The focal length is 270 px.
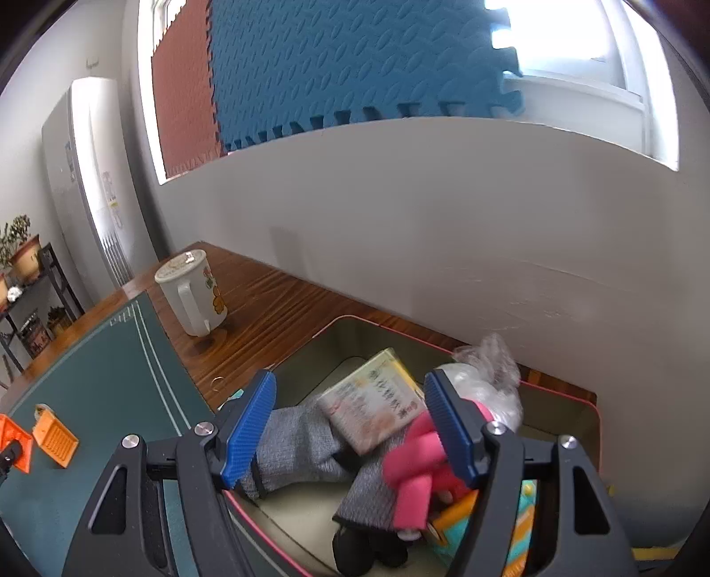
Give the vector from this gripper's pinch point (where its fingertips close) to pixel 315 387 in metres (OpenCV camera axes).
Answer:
(-0.033, 0.045, 0.127)

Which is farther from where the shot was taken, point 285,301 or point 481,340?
point 285,301

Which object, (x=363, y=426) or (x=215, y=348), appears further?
(x=215, y=348)

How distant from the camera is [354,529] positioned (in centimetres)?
11.2

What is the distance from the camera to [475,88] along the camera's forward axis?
16.2 centimetres

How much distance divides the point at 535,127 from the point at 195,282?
0.395m

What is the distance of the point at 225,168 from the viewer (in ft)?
1.460

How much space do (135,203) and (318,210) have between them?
1.307 m

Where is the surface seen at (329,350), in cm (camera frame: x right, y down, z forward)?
(-1.8, 4.5, 25.5)

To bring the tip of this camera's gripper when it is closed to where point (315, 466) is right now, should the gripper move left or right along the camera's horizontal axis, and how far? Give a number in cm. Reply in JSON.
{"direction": "left", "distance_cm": 2.1}

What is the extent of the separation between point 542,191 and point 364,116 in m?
0.205

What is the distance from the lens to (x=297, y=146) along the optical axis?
29.7cm

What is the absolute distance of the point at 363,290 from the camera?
0.359 meters

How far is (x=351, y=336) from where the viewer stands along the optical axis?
0.859 ft

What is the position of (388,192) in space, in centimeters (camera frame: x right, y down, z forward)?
(3.9, -11.0, 25.3)

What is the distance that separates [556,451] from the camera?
0.059m

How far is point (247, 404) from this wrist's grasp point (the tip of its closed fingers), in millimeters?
54

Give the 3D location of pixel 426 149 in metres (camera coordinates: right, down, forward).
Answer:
(0.067, -0.131, 0.200)

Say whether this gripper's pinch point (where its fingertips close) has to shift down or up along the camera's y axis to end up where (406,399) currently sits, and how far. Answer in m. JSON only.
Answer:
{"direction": "down", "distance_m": 0.019}

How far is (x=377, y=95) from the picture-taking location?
0.743 feet

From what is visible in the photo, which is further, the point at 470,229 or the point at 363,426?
the point at 470,229

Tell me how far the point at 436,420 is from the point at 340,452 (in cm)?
7.9

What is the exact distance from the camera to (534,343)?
21.7 centimetres

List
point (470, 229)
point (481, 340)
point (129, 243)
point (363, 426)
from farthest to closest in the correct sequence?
point (129, 243) > point (481, 340) > point (470, 229) > point (363, 426)

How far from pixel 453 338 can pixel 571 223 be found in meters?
0.180

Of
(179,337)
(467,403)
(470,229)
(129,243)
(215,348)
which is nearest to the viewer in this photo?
(467,403)

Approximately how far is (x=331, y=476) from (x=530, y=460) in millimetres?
127
